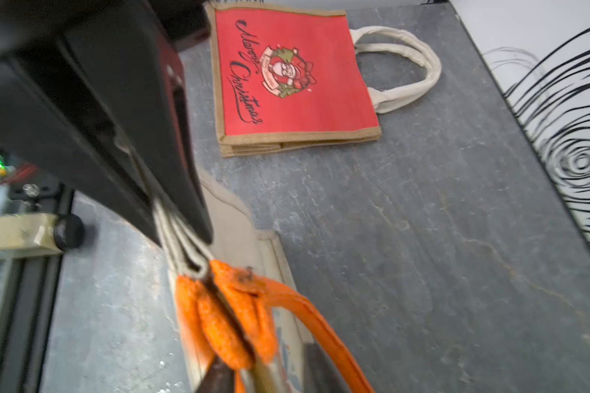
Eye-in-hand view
how far forward must the claw go to be level with the canvas bag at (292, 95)
A rough figure will do.

375 millimetres

How far apart sideways are the gripper tips and the canvas bag, and in what direction? A rough figure will do.

33 millimetres right

Does pointing the jaws straight at the canvas bag require an upward or a downward shift in the gripper camera image?

up

